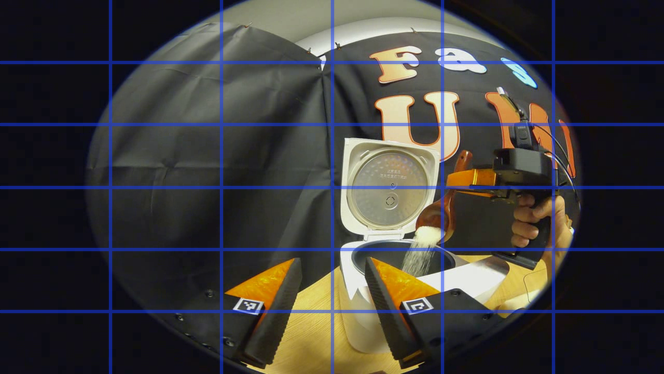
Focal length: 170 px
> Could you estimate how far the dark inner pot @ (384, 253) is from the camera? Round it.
I'd estimate 14 in.
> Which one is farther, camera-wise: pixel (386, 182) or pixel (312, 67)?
It would be pixel (312, 67).
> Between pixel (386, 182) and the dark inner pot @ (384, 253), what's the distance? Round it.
Roughly 8 in in a straight line.
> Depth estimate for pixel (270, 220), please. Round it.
Roughly 22 in.
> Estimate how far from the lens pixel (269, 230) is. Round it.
The depth is 22 in.
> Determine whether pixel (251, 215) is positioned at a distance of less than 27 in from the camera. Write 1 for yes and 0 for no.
1
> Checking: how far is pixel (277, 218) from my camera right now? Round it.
23 in.
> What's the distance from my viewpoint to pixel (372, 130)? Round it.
Roughly 25 in.
